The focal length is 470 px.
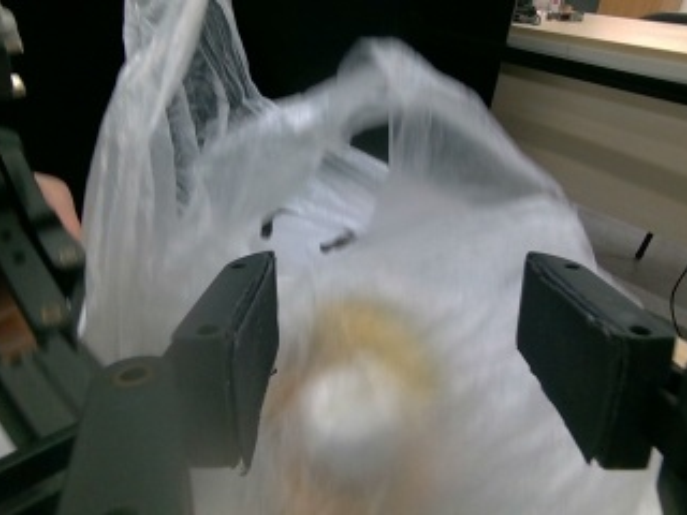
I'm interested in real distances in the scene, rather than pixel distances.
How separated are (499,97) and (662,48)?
522 millimetres

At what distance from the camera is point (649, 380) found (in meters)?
0.068

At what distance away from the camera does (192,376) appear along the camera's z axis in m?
0.069

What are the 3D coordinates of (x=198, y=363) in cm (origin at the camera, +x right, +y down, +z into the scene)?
(-2.1, 1.6, 6.9)

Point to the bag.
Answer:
(359, 387)

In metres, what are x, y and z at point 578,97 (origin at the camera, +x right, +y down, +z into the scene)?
(0.720, -0.490, 1.399)

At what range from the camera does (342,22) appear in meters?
1.150

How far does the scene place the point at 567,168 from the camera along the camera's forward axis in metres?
1.512

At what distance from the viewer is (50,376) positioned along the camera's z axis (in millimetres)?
136

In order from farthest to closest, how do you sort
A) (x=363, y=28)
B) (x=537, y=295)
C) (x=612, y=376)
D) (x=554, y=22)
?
(x=554, y=22), (x=363, y=28), (x=537, y=295), (x=612, y=376)

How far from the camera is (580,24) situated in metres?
1.527

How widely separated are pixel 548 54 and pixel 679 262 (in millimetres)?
1090

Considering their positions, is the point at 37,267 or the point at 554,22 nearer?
the point at 37,267

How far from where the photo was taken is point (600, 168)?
1426 mm

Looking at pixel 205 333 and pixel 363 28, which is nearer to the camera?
pixel 205 333

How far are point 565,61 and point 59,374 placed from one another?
1231 millimetres

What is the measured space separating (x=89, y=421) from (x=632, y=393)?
75 millimetres

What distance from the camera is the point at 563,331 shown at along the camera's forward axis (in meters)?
0.082
